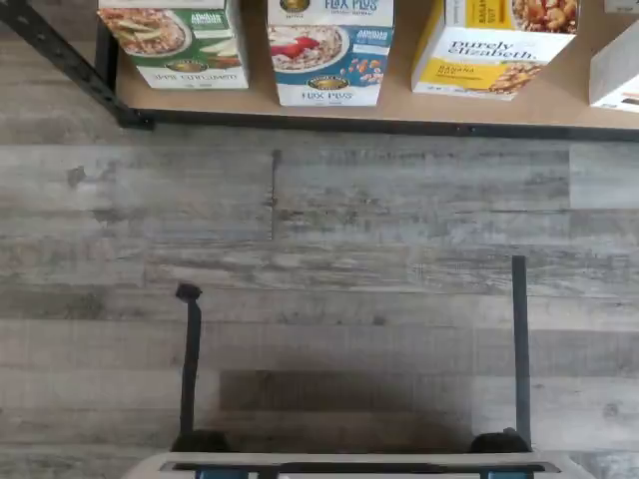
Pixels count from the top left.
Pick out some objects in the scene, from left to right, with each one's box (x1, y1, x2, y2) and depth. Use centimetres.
white box: [98, 0, 249, 90]; 64.7 cm
blue cereal box: [268, 0, 394, 106]; 63.7 cm
yellow and white box: [411, 0, 580, 100]; 63.7 cm
yellow and white box: [589, 22, 639, 113]; 72.8 cm

